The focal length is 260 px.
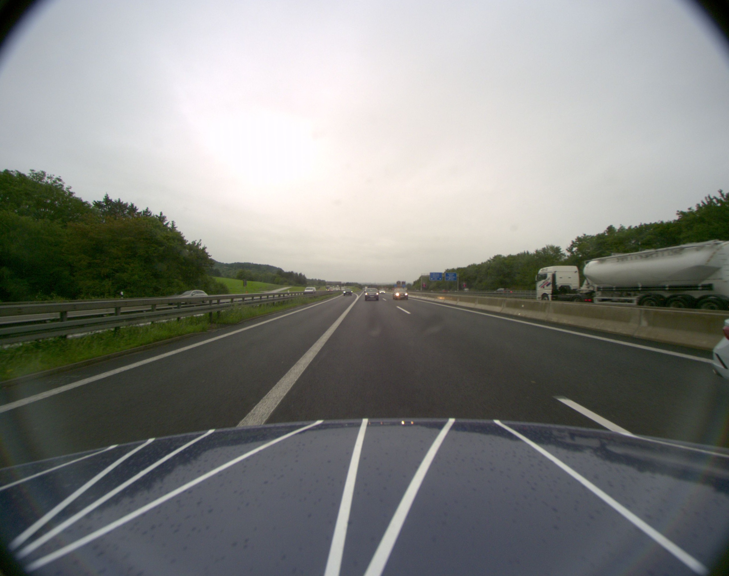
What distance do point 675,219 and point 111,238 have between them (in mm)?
74994

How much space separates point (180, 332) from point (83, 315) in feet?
9.21

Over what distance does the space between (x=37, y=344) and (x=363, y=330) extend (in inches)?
327

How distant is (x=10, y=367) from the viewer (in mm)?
4748

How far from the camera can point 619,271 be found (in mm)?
16652

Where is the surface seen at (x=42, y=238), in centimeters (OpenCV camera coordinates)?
(-3384, -550, 2680)

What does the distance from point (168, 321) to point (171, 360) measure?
3.29 meters

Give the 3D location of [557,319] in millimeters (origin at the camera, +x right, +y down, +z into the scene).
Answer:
(7644, 1132, 10208)

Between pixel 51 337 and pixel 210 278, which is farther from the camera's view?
pixel 210 278

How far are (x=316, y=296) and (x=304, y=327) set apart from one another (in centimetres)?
2877

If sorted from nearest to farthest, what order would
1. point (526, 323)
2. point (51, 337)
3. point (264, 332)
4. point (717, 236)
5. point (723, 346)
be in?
1. point (723, 346)
2. point (51, 337)
3. point (264, 332)
4. point (526, 323)
5. point (717, 236)

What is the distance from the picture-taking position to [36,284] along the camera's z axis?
27447mm

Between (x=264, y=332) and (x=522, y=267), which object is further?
(x=522, y=267)

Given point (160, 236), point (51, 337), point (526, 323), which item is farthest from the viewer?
point (160, 236)

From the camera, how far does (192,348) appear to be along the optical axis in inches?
302

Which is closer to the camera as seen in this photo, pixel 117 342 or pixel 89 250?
pixel 117 342

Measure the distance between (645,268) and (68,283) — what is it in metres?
53.1

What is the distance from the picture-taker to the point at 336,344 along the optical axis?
7734mm

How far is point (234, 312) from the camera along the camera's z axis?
1272 cm

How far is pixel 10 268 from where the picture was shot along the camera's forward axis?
26011mm

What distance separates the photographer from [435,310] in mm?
18177

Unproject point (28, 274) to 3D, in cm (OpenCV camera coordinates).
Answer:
(-3600, -175, 2730)

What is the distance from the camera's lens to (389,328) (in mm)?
10621
